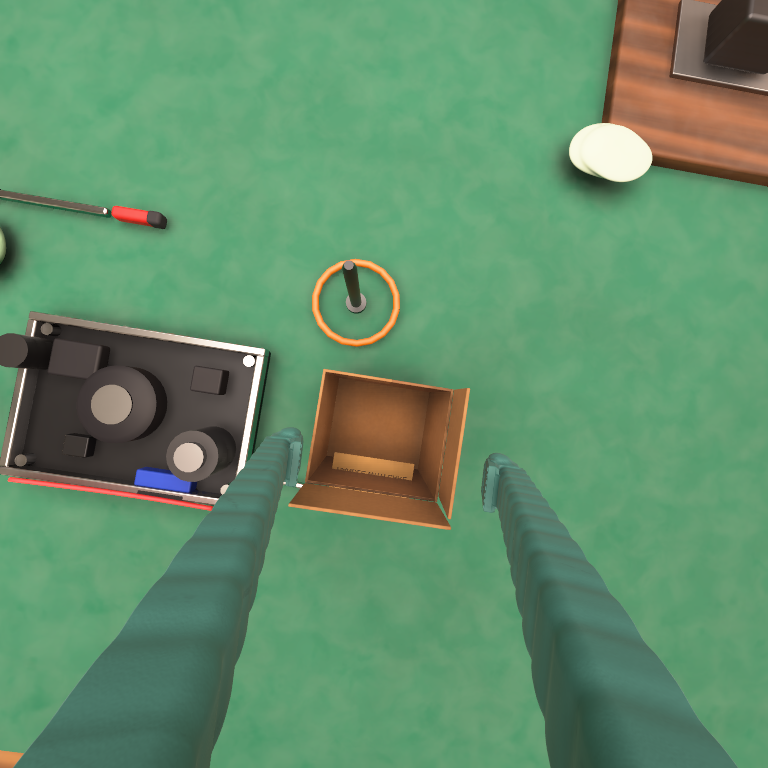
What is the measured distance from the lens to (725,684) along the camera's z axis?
45.8 cm

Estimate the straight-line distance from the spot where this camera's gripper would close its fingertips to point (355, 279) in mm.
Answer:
205

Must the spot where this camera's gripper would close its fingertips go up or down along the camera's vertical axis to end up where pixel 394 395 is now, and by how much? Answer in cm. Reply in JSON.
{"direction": "up", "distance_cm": 6.0}

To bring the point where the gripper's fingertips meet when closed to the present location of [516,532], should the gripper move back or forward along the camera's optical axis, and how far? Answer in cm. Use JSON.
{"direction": "back", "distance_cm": 14.5}

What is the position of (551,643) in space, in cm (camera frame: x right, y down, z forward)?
(4.5, 7.0, 8.3)

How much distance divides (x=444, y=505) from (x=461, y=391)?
10.7 centimetres

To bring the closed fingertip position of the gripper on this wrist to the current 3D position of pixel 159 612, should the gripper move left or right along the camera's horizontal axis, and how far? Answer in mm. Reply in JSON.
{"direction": "left", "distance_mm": 56}

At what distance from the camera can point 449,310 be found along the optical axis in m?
0.46

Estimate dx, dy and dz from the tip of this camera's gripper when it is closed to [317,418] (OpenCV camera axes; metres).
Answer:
(-0.077, -0.041, 0.029)

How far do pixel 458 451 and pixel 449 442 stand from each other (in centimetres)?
4.2

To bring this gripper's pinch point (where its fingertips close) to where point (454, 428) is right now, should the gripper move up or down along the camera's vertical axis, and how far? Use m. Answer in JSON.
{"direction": "up", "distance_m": 0.035}

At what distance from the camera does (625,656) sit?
0.07 meters

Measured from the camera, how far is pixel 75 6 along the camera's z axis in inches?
18.04

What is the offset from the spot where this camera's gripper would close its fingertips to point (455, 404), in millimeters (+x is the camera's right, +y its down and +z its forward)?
(64, -57, 15)

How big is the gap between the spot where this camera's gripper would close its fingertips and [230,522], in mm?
195

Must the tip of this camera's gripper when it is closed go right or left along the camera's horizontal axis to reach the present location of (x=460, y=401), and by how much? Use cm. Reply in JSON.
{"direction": "right", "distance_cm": 6.4}

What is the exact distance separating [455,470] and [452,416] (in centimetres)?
6.4

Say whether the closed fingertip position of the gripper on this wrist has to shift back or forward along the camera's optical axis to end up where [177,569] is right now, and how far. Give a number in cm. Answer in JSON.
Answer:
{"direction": "back", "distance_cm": 21.0}

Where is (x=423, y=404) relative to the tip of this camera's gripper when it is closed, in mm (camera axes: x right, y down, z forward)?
(51, -47, 161)

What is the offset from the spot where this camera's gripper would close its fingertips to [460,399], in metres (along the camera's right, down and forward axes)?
(0.064, -0.063, -0.005)
